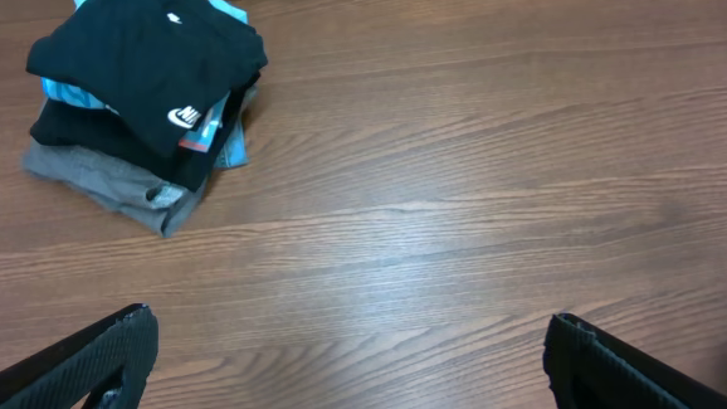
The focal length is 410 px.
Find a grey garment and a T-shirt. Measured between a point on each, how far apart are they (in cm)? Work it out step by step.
Grey garment: pixel (160, 205), depth: about 49.0 cm
T-shirt: pixel (157, 52), depth: about 40.6 cm
Offset in the image plane: about 16.2 cm
Depth offset = 49.0 - 40.6 = 8.4 cm
Straight-line distance = sqrt(offset in the image plane^2 + depth offset^2) = sqrt(16.2^2 + 8.4^2) = 18.2 cm
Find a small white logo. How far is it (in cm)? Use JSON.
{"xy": [183, 117], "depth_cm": 41.2}
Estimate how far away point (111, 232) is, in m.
0.533
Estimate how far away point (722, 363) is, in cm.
50.5
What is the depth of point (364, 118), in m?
0.600
